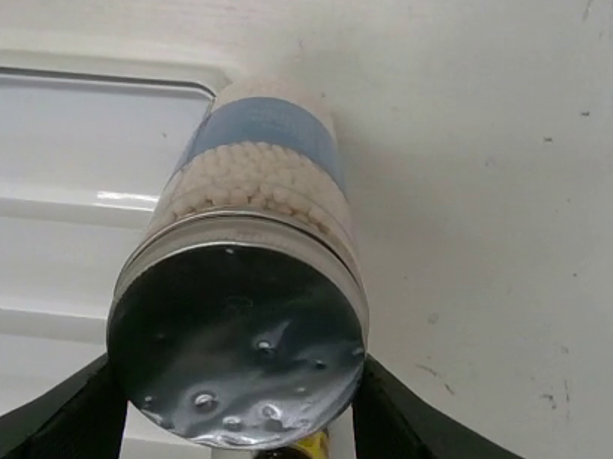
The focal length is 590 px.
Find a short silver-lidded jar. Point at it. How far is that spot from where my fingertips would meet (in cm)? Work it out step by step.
Where the fingertips would meet: pixel (240, 362), depth ≈ 14.9 cm
Short silver-lidded jar: pixel (239, 317), depth ≈ 12.5 cm
Forward = object depth - fingertip depth = 12.5 - 14.9 = -2.4 cm
Right of the fingertips ≈ 0.1 cm
Down from the fingertips ≈ -1.2 cm
Distance = √(forward² + right² + down²) = √((-2.4)² + 0.1² + (-1.2)²) = 2.7 cm
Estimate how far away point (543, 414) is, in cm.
40.2
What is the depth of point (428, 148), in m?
0.331
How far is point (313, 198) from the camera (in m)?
0.144
